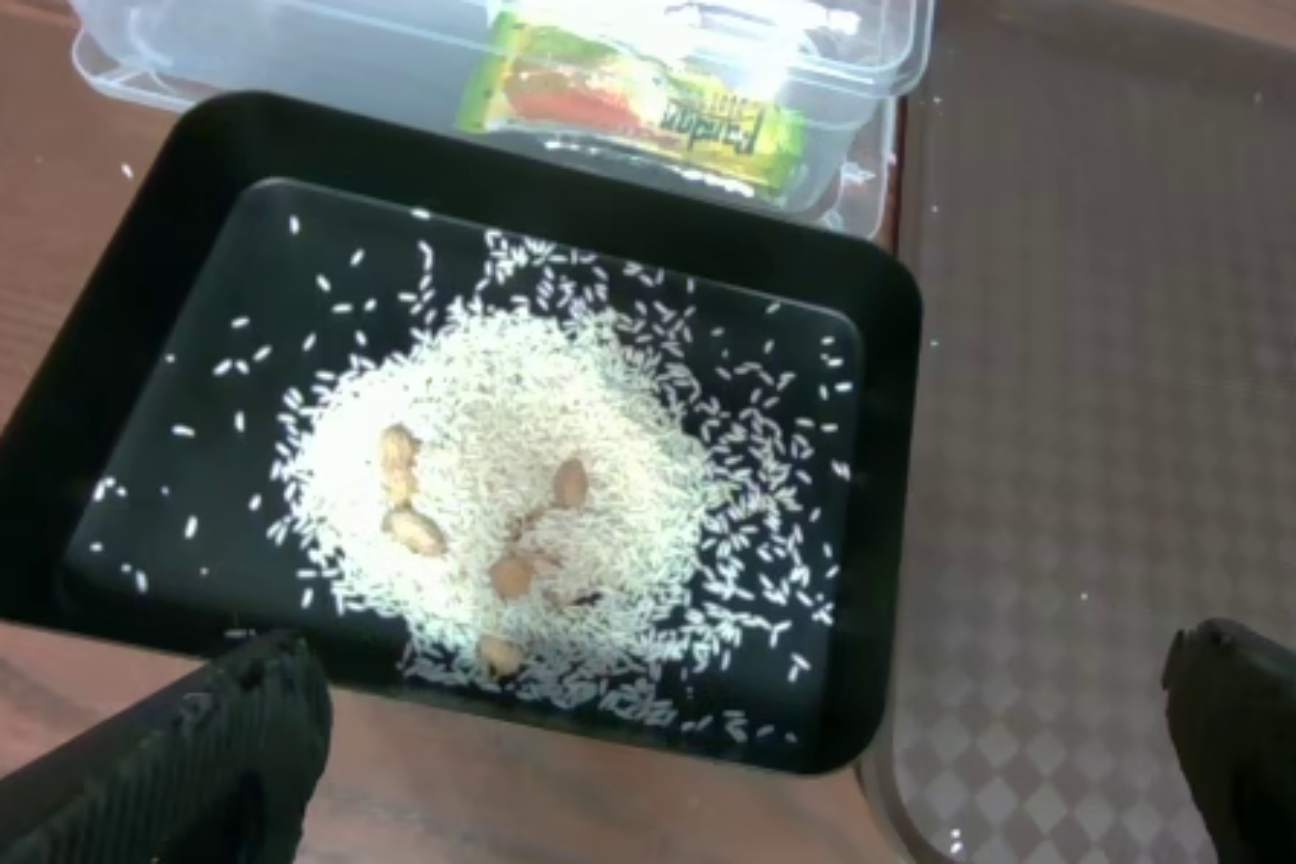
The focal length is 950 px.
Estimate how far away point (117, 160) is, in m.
0.360
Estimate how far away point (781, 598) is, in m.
0.332
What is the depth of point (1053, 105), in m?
0.455
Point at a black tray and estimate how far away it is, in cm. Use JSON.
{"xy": [273, 158], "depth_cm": 35.6}
